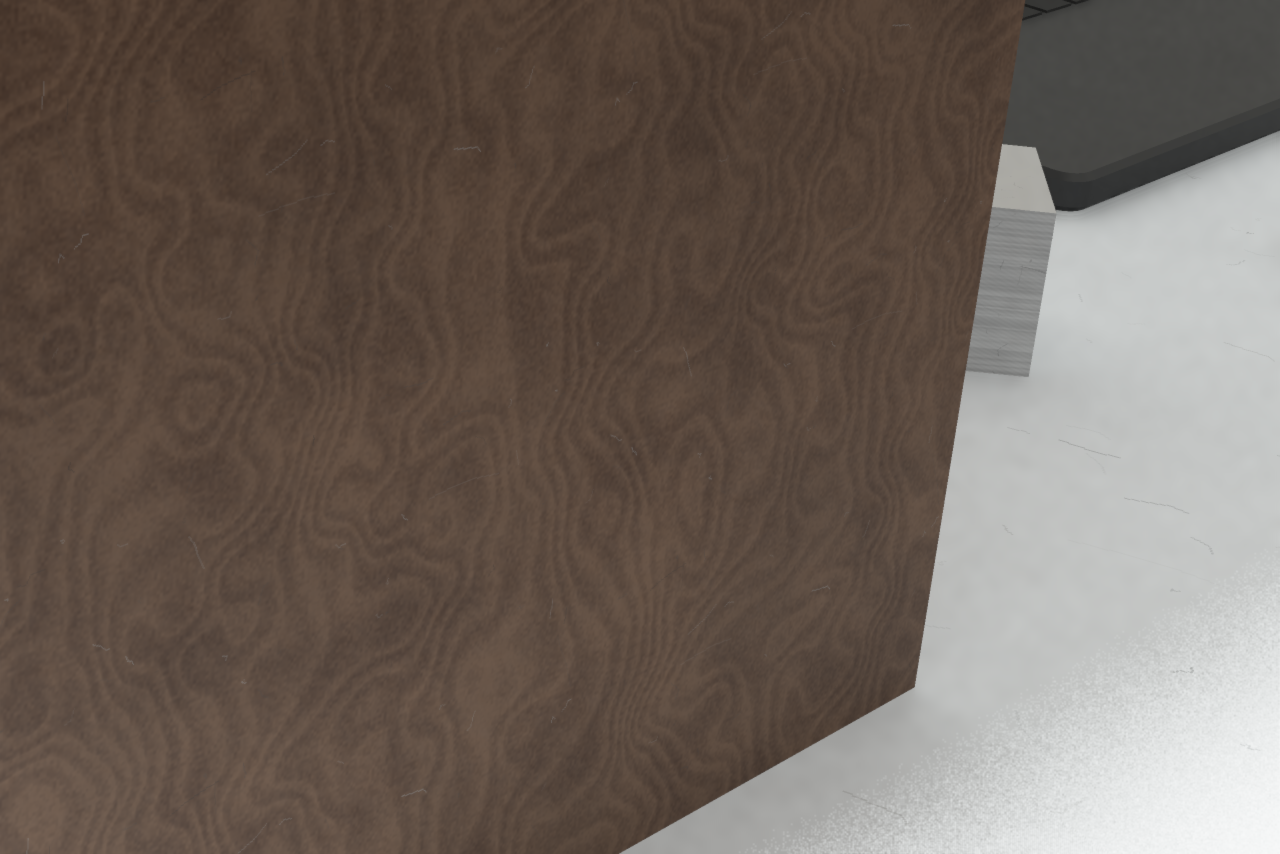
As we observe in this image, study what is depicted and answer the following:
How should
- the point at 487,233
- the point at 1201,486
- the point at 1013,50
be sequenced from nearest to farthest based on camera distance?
the point at 487,233 < the point at 1013,50 < the point at 1201,486

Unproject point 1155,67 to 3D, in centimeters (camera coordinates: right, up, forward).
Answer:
(17.0, 11.8, 99.1)

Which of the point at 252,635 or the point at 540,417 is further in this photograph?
the point at 540,417

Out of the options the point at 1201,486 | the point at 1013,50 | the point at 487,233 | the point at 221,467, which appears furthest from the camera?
the point at 1201,486

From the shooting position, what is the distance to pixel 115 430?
408 millimetres

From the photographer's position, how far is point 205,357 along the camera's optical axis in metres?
0.417

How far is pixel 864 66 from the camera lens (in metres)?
0.522

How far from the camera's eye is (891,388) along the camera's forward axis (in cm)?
56.8

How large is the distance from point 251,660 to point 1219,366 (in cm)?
40.7

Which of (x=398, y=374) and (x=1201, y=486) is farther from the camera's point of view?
(x=1201, y=486)

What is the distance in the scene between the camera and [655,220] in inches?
19.26

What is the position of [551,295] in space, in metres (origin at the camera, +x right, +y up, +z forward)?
(-0.014, 0.021, 0.474)

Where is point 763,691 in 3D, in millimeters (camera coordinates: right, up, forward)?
(23, -50, 569)

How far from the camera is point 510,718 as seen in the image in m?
0.506

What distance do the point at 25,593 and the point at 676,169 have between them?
0.138 m

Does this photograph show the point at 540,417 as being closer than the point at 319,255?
No

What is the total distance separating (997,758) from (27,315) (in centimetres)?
26.7

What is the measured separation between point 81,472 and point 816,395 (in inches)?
7.01

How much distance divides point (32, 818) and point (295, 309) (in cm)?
8.1

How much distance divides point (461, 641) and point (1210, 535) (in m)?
0.265

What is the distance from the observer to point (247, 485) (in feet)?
1.422

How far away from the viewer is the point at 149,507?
0.419 m

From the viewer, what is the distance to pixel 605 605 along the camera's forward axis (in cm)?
51.7
